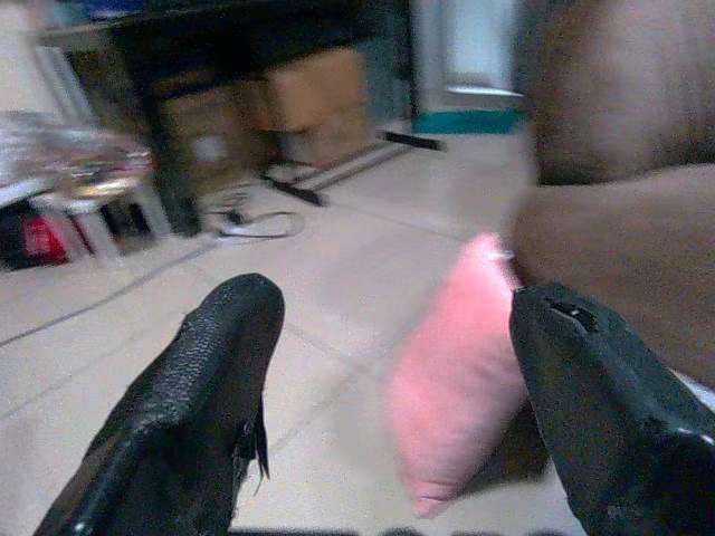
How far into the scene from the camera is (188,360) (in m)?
0.07

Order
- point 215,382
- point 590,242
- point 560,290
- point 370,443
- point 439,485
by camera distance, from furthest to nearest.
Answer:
point 370,443 > point 439,485 > point 590,242 > point 560,290 > point 215,382

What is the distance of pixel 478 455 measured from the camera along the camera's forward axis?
2.255 feet

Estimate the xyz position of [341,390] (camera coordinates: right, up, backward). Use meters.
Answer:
(-0.052, -0.254, -0.939)

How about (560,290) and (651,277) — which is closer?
(560,290)

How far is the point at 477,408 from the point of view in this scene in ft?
2.11

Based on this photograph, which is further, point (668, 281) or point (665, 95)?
point (665, 95)

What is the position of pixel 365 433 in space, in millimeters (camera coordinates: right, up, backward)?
(-1, -312, -851)

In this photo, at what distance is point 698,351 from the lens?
0.45 meters

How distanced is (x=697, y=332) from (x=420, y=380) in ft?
1.26

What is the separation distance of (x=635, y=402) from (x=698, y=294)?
0.52 metres

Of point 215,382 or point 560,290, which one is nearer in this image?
point 215,382

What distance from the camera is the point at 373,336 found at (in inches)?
41.64

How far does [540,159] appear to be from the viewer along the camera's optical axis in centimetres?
75.1

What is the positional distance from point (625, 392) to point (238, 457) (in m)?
0.06

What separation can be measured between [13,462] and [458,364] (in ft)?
2.94

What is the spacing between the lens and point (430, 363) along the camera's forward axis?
706 mm

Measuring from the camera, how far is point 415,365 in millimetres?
750

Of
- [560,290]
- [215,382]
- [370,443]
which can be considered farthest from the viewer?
[370,443]

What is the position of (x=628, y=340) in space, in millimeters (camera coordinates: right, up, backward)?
(41, -11, -71)

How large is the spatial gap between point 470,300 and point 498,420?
176 mm

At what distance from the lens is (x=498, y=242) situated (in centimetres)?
73.6

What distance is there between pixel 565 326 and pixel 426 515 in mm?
747
